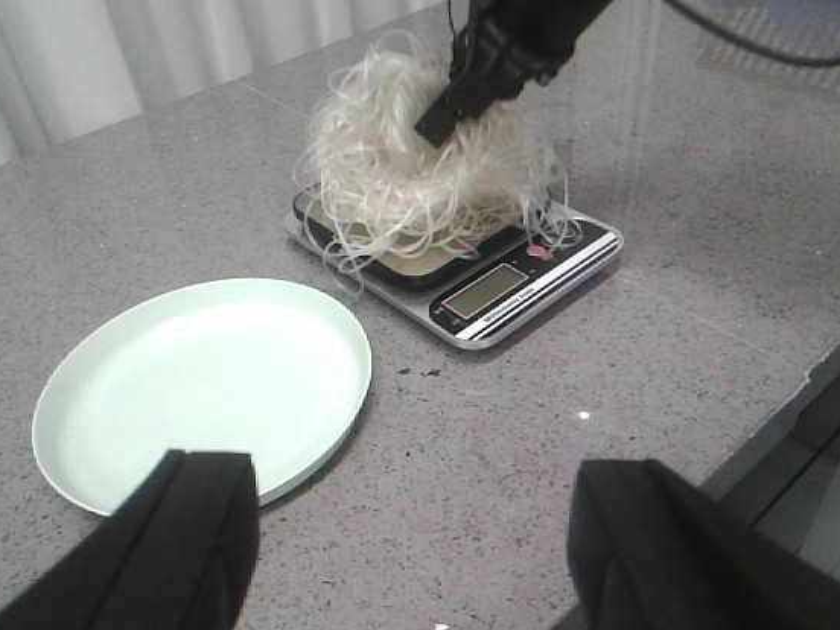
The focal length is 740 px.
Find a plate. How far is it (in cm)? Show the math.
Pixel: (253, 365)
Edge pixels: (37, 404), (369, 384)
Apparent span = sqrt((369 - 37)^2 + (404 - 384)^2) = 333 px
Actual span: about 18.2 cm
Depth = focal length * actual span / apparent span = 740 * 18.2 / 333 = 40.4 cm
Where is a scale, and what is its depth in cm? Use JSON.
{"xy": [472, 303], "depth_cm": 44.1}
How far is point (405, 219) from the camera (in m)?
0.45
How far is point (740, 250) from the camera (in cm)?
49.3
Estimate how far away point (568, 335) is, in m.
0.44
